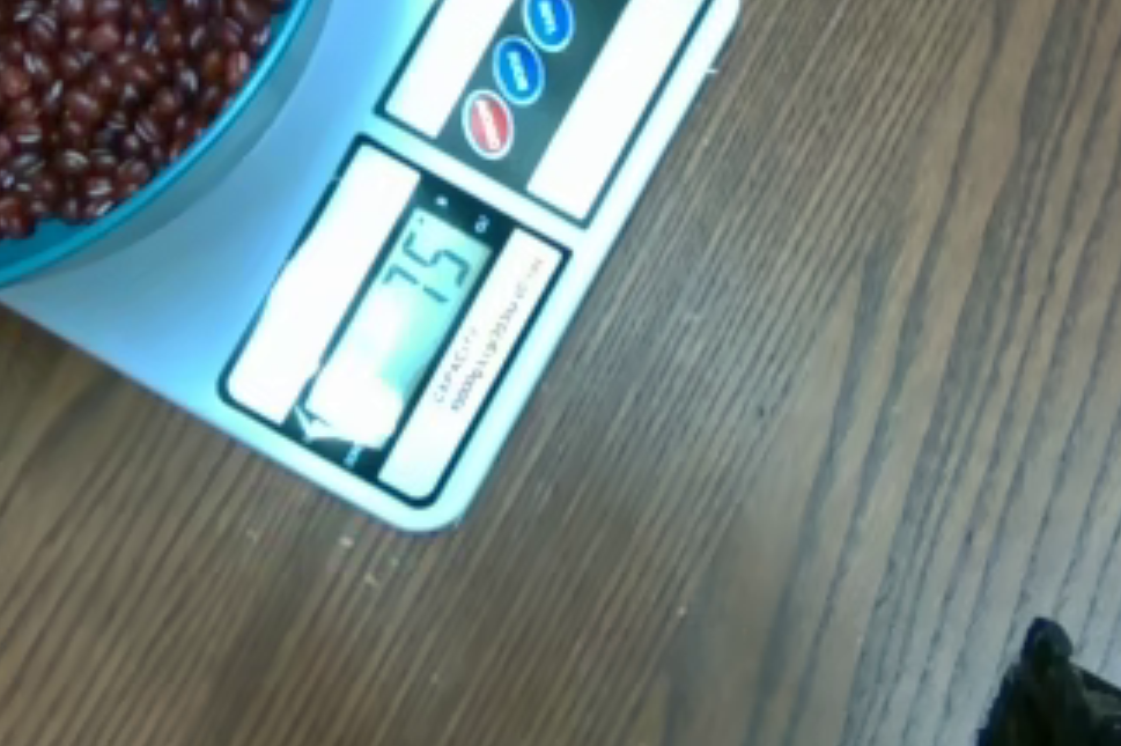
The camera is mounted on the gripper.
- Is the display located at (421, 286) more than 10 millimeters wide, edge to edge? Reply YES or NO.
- YES
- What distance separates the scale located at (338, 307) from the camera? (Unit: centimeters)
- about 25.5 centimeters
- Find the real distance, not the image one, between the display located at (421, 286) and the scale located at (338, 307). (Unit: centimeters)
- about 1.9 centimeters
